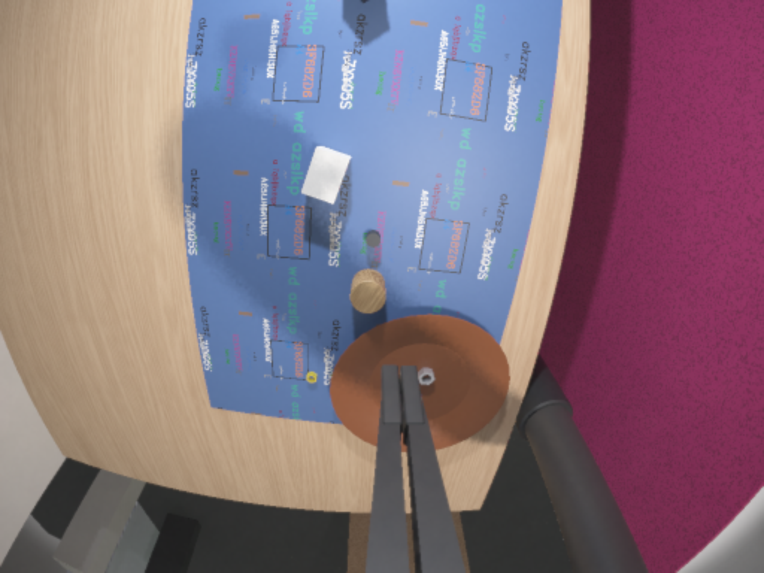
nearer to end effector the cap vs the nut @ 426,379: cap
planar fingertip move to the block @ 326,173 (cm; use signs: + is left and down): +6, -5
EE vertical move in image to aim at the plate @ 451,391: down
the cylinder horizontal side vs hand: left
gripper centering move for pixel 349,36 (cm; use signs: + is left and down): +4, -18
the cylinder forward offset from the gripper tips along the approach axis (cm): 24
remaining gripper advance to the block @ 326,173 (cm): 24
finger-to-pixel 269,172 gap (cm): 30
